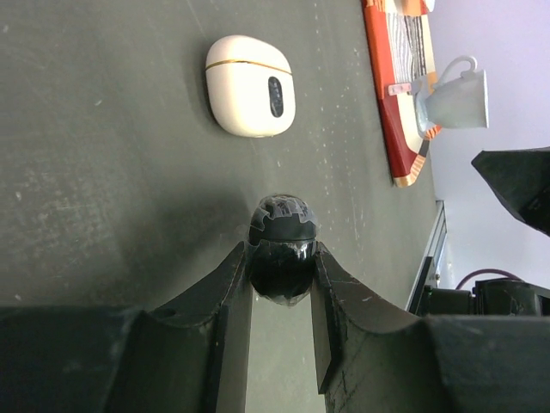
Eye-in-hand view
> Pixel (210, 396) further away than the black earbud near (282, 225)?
Nope
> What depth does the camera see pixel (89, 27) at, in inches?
About 4.3 inches.
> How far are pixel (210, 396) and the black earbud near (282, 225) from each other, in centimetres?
My estimate is 5.4 centimetres.
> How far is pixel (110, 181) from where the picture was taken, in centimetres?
Roughly 11.4 centimetres.
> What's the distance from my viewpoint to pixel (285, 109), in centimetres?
Looks like 16.6 centimetres.
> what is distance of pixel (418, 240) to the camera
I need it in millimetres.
The camera is 508 millimetres from pixel (418, 240).
